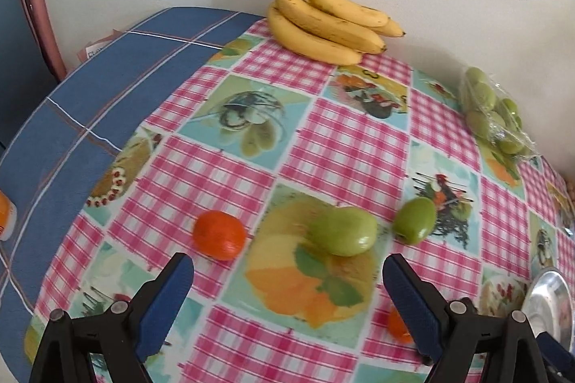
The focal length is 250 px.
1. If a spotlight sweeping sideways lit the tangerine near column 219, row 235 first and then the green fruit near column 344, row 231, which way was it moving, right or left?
right
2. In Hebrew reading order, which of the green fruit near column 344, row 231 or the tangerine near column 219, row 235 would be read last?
the tangerine
